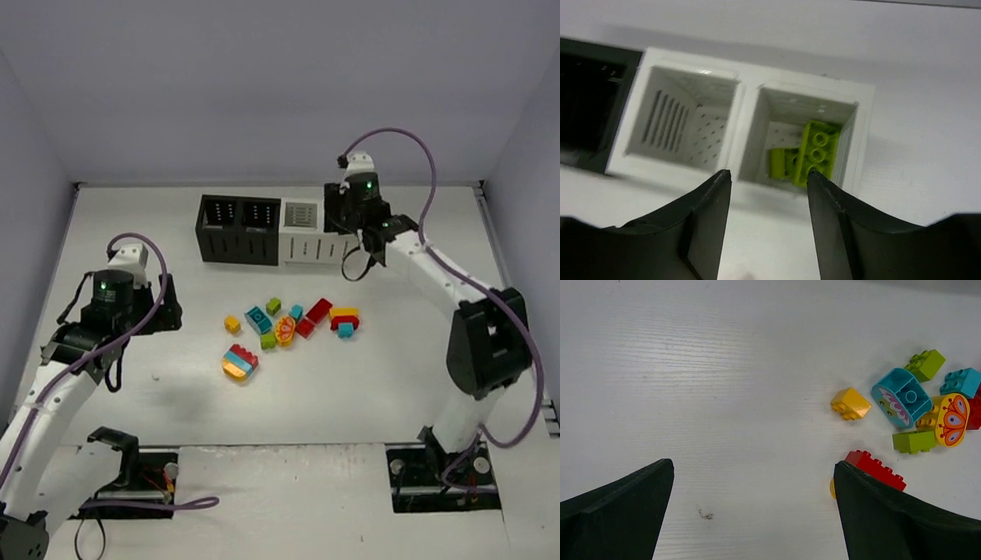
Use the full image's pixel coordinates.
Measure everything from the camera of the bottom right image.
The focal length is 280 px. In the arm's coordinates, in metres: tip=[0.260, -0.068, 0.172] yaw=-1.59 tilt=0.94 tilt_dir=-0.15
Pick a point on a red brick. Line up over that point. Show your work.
Red brick: at (877, 469)
Where the gripper would land: (731, 455)
Offset right in the picture ≈ 0.154 m
Offset up in the picture ≈ -0.013 m
Picture right, in the arm's axes = (cos(yaw), sin(yaw)) = (cos(-1.59), sin(-1.59)) = (-0.019, -1.000)
Picture up, in the arm's axes = (-sin(yaw), cos(yaw)) = (1.000, -0.019)
Move = offset right · picture right + offset up · picture up = 0.154 · (-0.019, -1.000) + (-0.013) · (1.000, -0.019) = (-0.016, -0.154) m
Target = tip + move = (0.260, -0.068) + (-0.016, -0.154) = (0.244, -0.222) m
Distance to move = √((-0.016)² + (-0.154)²) = 0.155 m
Already lined up (within 0.02 m)? 0.155 ≥ 0.02, so no
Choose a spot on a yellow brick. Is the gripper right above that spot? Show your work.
Yellow brick: at (850, 403)
Where the gripper would land: (731, 455)
Offset right in the picture ≈ 0.123 m
Offset up in the picture ≈ 0.056 m
Picture right, in the arm's axes = (cos(yaw), sin(yaw)) = (cos(-1.59), sin(-1.59)) = (-0.019, -1.000)
Picture up, in the arm's axes = (-sin(yaw), cos(yaw)) = (1.000, -0.019)
Move = offset right · picture right + offset up · picture up = 0.123 · (-0.019, -1.000) + 0.056 · (1.000, -0.019) = (0.054, -0.124) m
Target = tip + move = (0.260, -0.068) + (0.054, -0.124) = (0.314, -0.192) m
Distance to move = √(0.054² + (-0.124)²) = 0.135 m
Lined up (within 0.02 m)? 0.135 ≥ 0.02, so no
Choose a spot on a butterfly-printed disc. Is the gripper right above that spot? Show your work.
Butterfly-printed disc: at (952, 419)
Where the gripper would land: (731, 455)
Offset right in the picture ≈ 0.247 m
Offset up in the picture ≈ 0.042 m
Picture right, in the arm's axes = (cos(yaw), sin(yaw)) = (cos(-1.59), sin(-1.59)) = (-0.019, -1.000)
Picture up, in the arm's axes = (-sin(yaw), cos(yaw)) = (1.000, -0.019)
Move = offset right · picture right + offset up · picture up = 0.247 · (-0.019, -1.000) + 0.042 · (1.000, -0.019) = (0.037, -0.248) m
Target = tip + move = (0.260, -0.068) + (0.037, -0.248) = (0.297, -0.316) m
Distance to move = √(0.037² + (-0.248)²) = 0.251 m
Lined up (within 0.02 m)? 0.251 ≥ 0.02, so no
